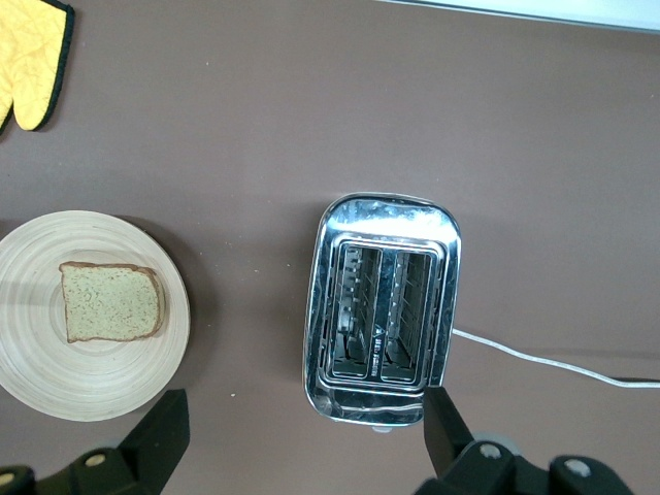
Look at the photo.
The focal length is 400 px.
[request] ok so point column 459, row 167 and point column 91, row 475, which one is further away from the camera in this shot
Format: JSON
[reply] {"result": "point column 459, row 167"}
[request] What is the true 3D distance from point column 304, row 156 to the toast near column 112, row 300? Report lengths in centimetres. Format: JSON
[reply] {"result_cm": 34.4}
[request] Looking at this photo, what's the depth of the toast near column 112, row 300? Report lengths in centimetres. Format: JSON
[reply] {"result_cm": 56.7}
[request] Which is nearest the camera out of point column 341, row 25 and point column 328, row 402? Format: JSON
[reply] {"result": "point column 328, row 402"}
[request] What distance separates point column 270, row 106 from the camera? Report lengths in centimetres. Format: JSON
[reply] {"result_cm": 57.4}
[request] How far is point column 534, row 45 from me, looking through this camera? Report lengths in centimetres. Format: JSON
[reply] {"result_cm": 56.9}
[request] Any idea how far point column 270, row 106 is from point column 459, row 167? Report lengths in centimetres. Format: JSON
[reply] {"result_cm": 28.8}
